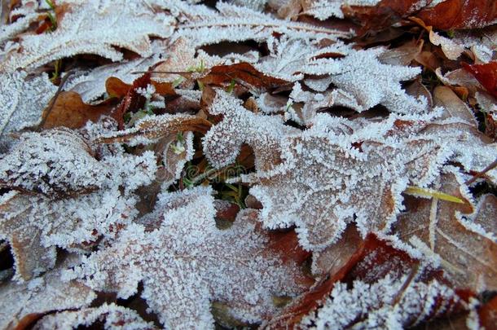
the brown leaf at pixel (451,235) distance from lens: 20 cm
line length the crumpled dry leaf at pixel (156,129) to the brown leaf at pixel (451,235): 11 cm
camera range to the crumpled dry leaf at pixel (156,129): 23 cm
